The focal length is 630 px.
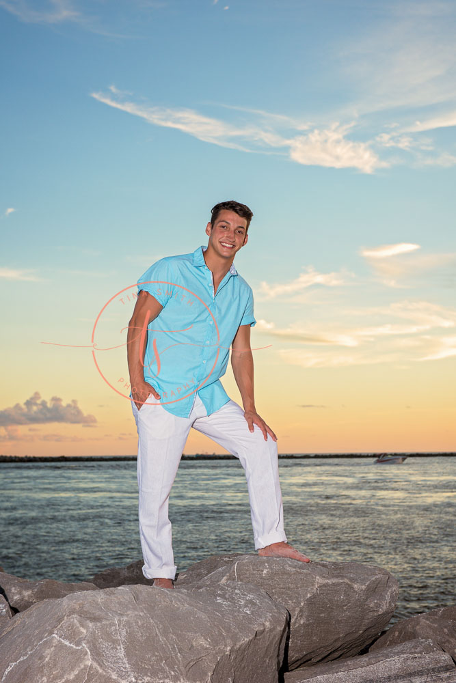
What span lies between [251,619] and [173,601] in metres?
0.45

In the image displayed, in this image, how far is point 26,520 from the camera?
21016mm

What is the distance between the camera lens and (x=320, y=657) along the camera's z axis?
4.59 metres

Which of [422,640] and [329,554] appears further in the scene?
[329,554]

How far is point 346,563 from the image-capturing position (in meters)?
4.90

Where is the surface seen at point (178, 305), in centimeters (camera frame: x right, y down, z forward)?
(-37, -26, 466)

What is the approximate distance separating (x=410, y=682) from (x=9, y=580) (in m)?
3.64

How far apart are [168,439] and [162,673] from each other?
1887 millimetres

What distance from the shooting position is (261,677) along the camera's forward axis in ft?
11.2

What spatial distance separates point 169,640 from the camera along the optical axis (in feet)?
9.82

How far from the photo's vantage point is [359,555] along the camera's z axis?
13.3 m

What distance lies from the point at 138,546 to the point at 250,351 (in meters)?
11.3

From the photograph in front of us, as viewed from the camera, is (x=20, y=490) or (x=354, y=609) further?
(x=20, y=490)

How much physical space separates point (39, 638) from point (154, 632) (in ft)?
1.75

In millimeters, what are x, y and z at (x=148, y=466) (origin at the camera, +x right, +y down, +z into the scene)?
(-574, 895, 4543)

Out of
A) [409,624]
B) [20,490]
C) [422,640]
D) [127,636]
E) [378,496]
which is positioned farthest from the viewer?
[20,490]

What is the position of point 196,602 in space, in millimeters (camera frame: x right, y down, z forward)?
(-169, 1402, 3395)

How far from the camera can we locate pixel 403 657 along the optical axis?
3.89 m

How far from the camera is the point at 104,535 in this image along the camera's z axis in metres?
16.9

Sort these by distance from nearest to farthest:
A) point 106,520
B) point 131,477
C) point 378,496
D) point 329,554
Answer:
point 329,554 → point 106,520 → point 378,496 → point 131,477

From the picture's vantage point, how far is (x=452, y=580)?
10906 millimetres

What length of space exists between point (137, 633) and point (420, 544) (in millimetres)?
13159
